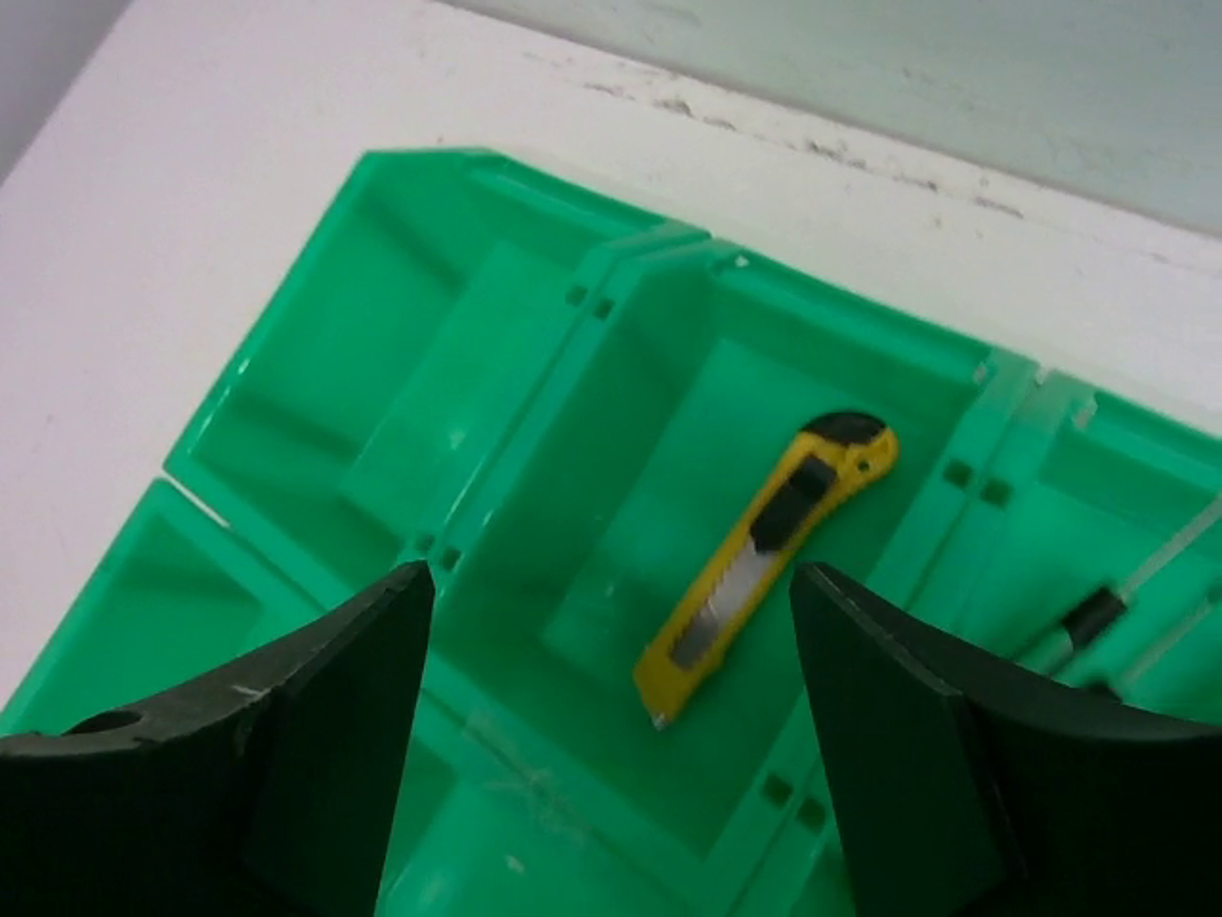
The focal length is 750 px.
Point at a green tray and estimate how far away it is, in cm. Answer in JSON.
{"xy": [516, 381], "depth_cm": 23.0}
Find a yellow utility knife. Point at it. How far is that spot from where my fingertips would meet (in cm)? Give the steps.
Where the fingertips would meet: at (610, 582), depth ~ 14.9 cm
Yellow utility knife: at (842, 449), depth ~ 26.1 cm
Forward = object depth - fingertip depth = 26.1 - 14.9 = 11.2 cm
Right of the fingertips ~ 7.9 cm
Down from the fingertips ~ -2.8 cm
Distance = sqrt(forward**2 + right**2 + down**2) = sqrt(11.2**2 + 7.9**2 + (-2.8)**2) = 14.0 cm
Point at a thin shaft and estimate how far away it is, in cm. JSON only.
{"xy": [1138, 577], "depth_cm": 22.2}
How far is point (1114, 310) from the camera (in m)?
0.26
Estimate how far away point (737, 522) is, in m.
0.27
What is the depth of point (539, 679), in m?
0.25
